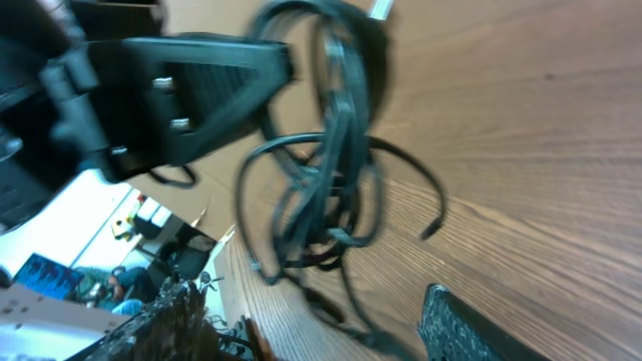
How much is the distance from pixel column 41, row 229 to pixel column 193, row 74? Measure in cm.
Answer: around 409.4 cm
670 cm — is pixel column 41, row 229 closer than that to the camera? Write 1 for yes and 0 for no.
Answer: 1
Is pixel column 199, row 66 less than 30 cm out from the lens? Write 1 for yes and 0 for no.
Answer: 1
